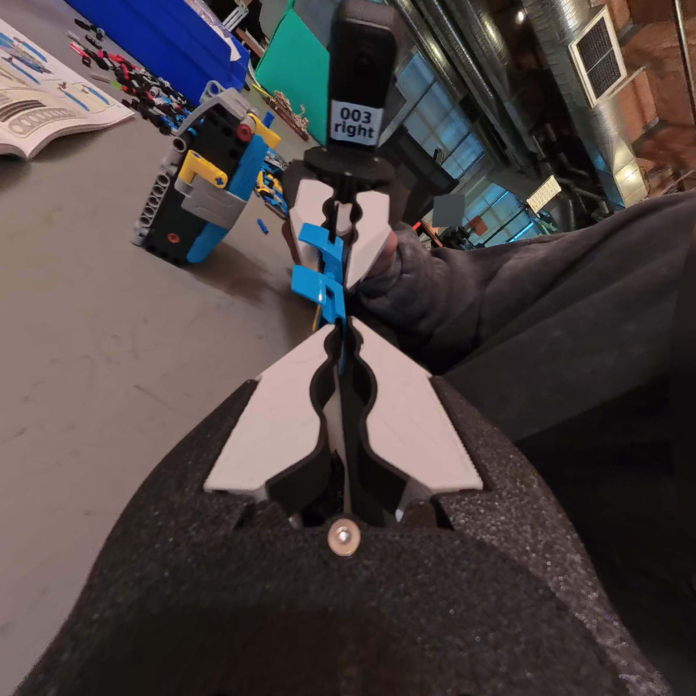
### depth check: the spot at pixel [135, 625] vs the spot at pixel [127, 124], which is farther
the spot at pixel [127, 124]

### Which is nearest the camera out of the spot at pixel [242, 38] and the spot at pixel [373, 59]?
the spot at pixel [373, 59]

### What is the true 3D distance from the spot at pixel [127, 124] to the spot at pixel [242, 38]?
around 280 centimetres

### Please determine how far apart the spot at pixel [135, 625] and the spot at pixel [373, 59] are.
around 28 centimetres

